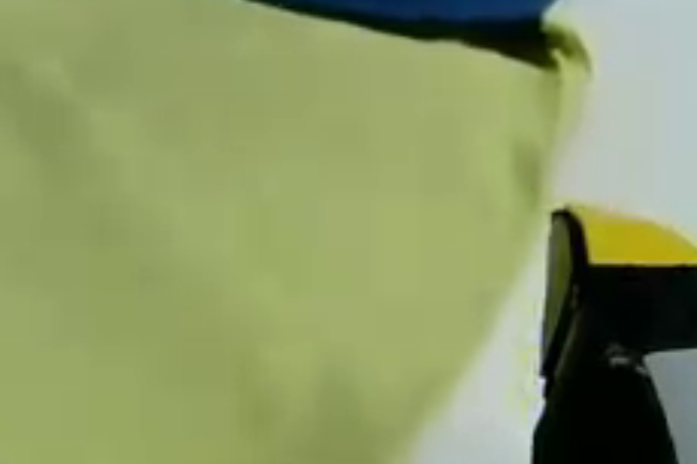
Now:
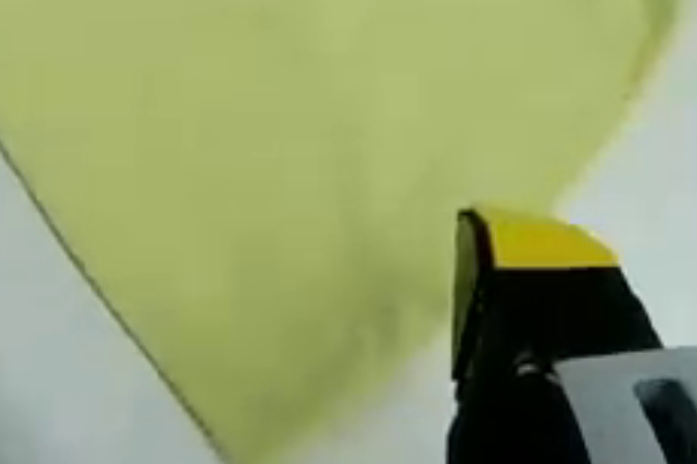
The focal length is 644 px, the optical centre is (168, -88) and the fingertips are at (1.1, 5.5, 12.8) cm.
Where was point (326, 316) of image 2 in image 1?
out of view
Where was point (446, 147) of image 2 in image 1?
[344, 357]
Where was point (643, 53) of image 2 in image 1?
[520, 223]
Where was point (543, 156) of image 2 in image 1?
[439, 340]
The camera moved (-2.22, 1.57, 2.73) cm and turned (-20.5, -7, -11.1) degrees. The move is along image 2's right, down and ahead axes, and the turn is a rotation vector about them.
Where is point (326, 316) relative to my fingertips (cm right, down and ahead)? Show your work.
In image 1: out of view, so can't triangulate
Depth ≈ 12.1 cm
Right of the camera ≈ 3.5 cm
Down from the camera ≈ 9.0 cm
Offset = (right, down, depth) - fingertips = (3.5, 9.0, 12.1) - (1.1, 5.5, 12.8) = (2.4, 3.5, -0.7) cm
Would the fingertips close on that exact spot? no
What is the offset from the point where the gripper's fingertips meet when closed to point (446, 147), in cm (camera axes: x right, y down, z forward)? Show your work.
In image 1: (344, 357)
Lens distortion: too large to triangulate
Depth ≈ 14.4 cm
Right of the camera ≈ 7.0 cm
Down from the camera ≈ 5.9 cm
Offset = (right, down, depth) - fingertips = (7.0, 5.9, 14.4) - (1.1, 5.5, 12.8) = (5.9, 0.4, 1.6) cm
Would the fingertips close on that exact spot? no
